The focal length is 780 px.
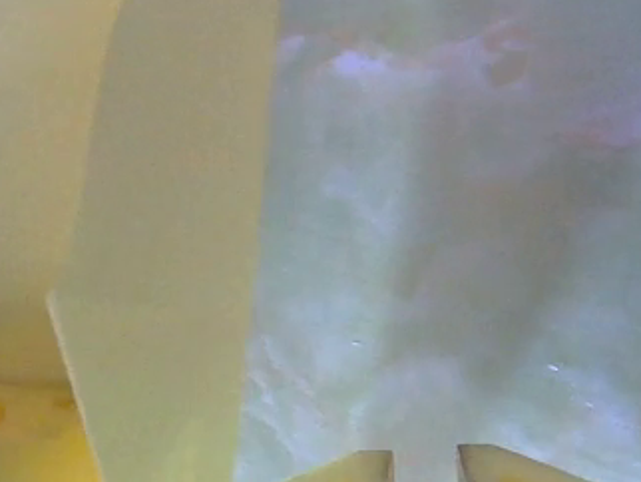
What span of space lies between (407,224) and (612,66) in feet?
0.145

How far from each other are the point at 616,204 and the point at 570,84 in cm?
1.8

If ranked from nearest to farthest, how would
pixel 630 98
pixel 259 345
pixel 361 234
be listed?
pixel 630 98 → pixel 361 234 → pixel 259 345

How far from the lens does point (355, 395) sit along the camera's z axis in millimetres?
142

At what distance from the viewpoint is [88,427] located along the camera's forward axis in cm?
13.1

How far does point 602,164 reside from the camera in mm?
100

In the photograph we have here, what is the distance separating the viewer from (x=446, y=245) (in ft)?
0.400

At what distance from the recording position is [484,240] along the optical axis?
116 mm

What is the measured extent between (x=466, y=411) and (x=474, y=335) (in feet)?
0.041

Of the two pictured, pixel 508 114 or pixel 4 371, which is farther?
pixel 4 371

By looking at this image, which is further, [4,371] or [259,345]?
[259,345]

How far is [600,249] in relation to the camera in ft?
0.332

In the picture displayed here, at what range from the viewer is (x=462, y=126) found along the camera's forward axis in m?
0.117

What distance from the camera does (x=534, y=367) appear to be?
0.112 m

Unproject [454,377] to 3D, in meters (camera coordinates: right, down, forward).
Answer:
(0.022, 0.022, 0.124)

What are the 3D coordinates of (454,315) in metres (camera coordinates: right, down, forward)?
(0.021, 0.012, 0.122)

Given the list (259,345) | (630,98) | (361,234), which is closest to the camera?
(630,98)

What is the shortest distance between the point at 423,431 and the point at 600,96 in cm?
6.3

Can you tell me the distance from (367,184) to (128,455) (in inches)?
2.45

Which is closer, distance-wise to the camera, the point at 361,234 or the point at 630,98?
the point at 630,98

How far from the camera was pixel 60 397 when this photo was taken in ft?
0.441

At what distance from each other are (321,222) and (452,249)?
3.1cm

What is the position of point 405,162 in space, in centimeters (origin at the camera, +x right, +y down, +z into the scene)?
(1.4, -1.3, 12.7)
